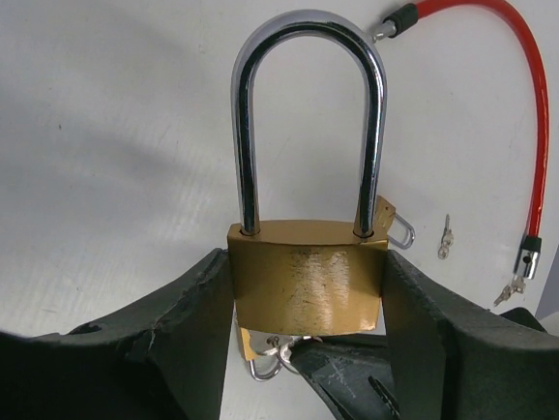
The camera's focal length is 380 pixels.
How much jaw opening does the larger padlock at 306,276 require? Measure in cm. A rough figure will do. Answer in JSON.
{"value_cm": 5}
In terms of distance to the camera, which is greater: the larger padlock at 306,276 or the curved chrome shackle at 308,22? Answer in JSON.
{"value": "larger padlock"}
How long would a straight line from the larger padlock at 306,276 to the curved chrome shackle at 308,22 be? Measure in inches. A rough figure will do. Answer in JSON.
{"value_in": 3}
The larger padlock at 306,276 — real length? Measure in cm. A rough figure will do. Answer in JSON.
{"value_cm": 11}
